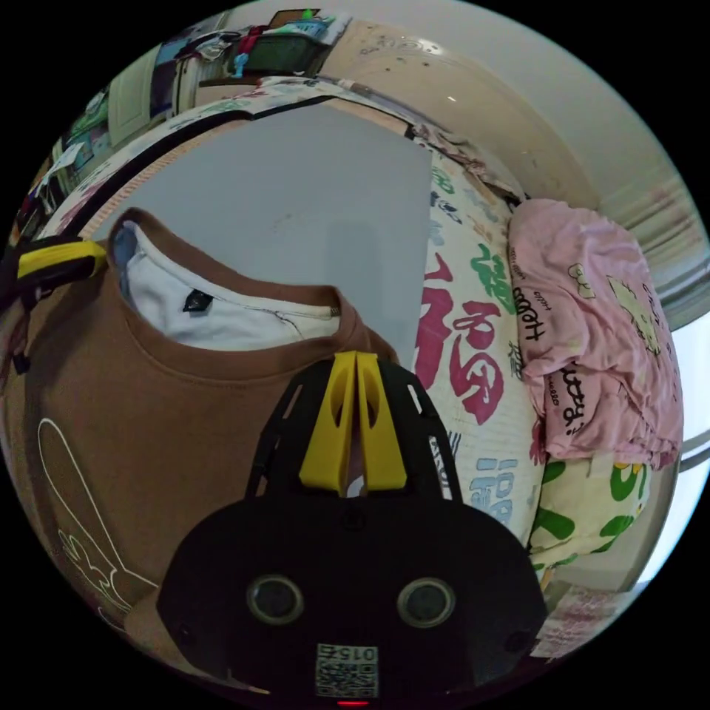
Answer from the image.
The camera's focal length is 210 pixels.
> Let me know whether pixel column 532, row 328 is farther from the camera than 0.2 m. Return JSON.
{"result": true}
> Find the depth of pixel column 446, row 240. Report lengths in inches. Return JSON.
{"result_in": 13.4}
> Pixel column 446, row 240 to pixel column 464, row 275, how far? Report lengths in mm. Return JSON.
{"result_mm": 79}
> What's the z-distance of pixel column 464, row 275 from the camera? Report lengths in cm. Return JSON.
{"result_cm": 33.0}
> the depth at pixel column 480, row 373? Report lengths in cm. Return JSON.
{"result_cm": 28.2}
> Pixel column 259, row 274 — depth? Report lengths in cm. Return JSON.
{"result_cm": 19.1}
